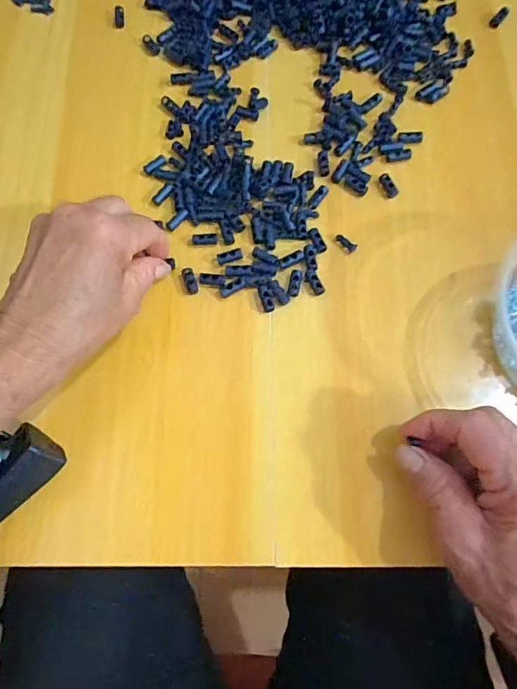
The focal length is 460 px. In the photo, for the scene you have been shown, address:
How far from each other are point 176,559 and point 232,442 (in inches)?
2.97

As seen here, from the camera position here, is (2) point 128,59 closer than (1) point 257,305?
No

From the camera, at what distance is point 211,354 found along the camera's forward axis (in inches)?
12.37

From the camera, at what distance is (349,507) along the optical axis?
28.2cm

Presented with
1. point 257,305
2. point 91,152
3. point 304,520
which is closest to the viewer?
point 304,520

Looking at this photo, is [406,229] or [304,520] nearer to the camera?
[304,520]

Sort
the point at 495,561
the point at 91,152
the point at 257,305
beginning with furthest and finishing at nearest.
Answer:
the point at 91,152, the point at 257,305, the point at 495,561

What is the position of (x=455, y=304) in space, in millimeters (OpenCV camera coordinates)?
(136, -28, 320)

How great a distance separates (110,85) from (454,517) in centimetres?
40.9

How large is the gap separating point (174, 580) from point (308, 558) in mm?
140

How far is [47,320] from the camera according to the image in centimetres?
23.7

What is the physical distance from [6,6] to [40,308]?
14.00 inches

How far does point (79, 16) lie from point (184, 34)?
10.2 centimetres

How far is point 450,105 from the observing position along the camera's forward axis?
36.9cm

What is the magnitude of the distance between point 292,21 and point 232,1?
0.188 feet

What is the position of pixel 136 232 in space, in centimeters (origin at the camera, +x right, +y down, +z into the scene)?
(-7.1, -6.5, 26.9)

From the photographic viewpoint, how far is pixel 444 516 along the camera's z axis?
0.241 m

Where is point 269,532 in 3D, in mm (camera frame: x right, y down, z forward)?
(7, 113, 277)

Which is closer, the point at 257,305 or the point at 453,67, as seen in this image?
the point at 257,305

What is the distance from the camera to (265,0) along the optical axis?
39.8 centimetres

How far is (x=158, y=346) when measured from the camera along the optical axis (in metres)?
0.316

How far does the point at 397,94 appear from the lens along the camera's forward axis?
1.222 ft

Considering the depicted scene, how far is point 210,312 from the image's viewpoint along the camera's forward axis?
32.3 centimetres
